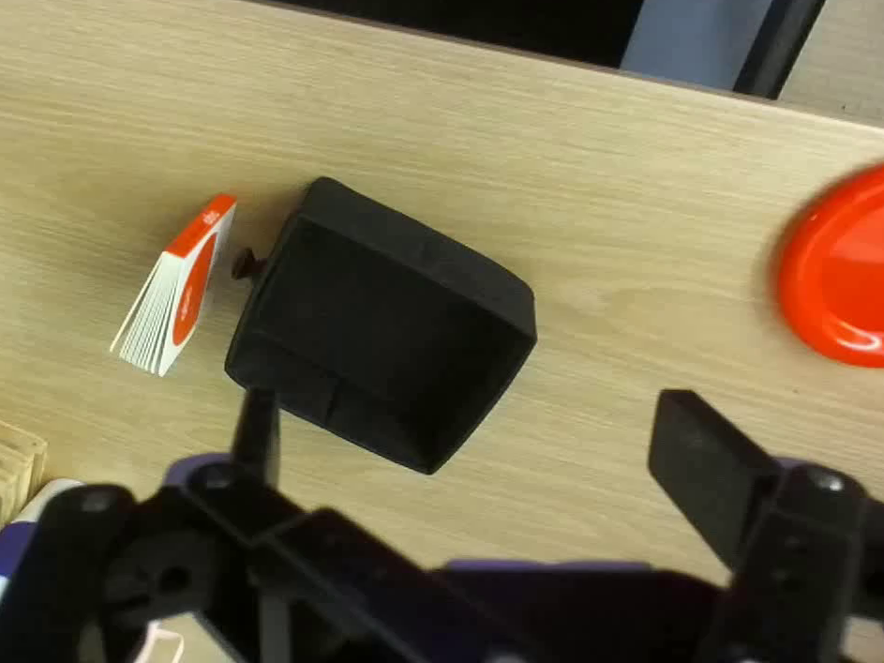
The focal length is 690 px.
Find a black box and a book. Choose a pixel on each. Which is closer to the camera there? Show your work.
Black box: at (389, 310), depth ≈ 48.5 cm
Book: at (182, 287), depth ≈ 42.4 cm
Depths: 42.4 < 48.5
Closer to the camera: book
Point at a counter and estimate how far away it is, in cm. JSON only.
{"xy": [633, 223], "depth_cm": 43.2}
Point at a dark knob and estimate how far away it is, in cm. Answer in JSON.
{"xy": [248, 263], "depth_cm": 45.2}
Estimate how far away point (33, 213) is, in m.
0.50
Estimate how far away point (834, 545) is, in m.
0.09
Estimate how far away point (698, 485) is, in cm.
13.9
